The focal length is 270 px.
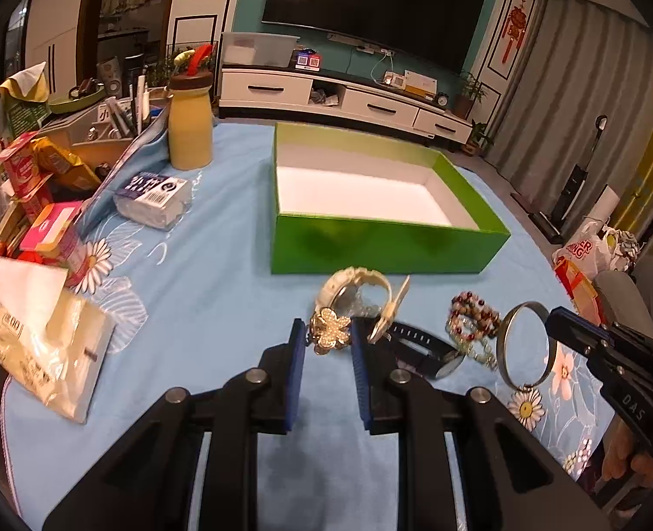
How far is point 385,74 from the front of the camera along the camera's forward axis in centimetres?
166.6

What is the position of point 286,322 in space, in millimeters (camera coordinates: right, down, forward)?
(-33, 47, 215)

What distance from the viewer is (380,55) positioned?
155.5 centimetres

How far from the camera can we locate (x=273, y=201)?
0.245m

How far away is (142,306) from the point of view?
186 millimetres

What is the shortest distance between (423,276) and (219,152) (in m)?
0.349

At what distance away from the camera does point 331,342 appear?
0.121m

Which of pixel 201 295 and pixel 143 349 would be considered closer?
pixel 143 349

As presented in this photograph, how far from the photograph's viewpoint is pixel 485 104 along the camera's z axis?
1.905 m

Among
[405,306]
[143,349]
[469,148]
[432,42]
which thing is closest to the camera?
[143,349]

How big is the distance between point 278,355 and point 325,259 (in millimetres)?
153

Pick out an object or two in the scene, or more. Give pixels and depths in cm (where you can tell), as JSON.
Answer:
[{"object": "tissue pack", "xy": [152, 199], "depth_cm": 23.0}, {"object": "black watch", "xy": [417, 341], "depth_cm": 20.1}, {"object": "open green box", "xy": [383, 248], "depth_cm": 24.1}, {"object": "cream watch", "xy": [353, 287], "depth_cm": 22.1}, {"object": "gold flower brooch", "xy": [330, 336], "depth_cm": 12.1}, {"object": "plastic bag", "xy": [46, 347]}]

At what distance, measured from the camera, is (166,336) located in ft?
0.582

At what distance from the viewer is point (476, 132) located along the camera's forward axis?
2.083 m

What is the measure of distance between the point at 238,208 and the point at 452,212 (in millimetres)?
308

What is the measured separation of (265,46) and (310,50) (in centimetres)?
32.4

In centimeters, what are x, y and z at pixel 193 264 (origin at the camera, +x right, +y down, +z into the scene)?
(-12.6, -0.1, 22.9)

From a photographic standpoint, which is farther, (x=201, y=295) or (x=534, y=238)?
(x=534, y=238)
